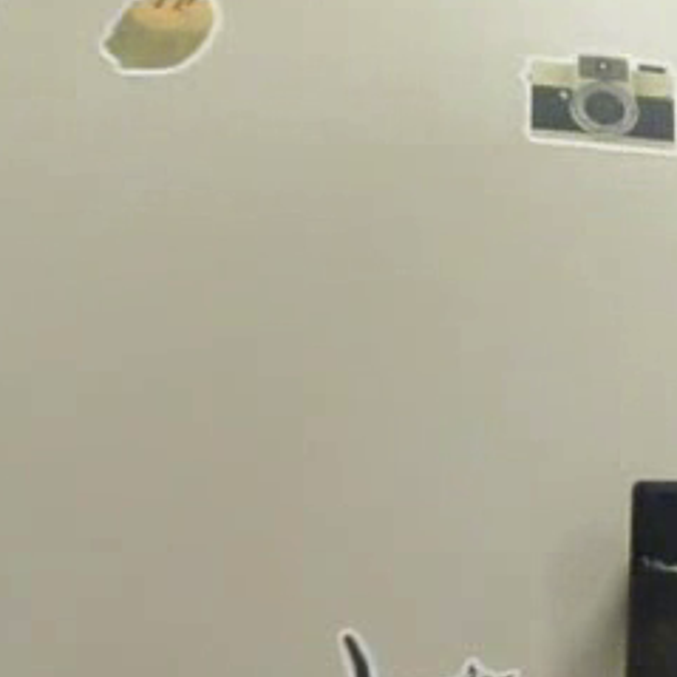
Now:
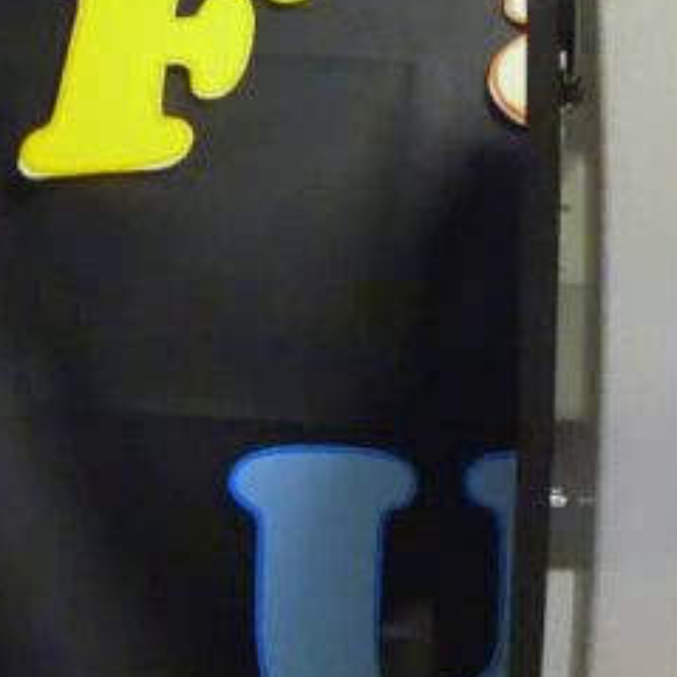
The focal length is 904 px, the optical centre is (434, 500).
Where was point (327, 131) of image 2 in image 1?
hidden
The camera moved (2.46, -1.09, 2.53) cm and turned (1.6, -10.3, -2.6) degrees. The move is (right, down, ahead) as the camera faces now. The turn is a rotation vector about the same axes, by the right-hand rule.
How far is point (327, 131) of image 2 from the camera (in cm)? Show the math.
In image 1: hidden, so can't triangulate
Depth ≈ 51.7 cm
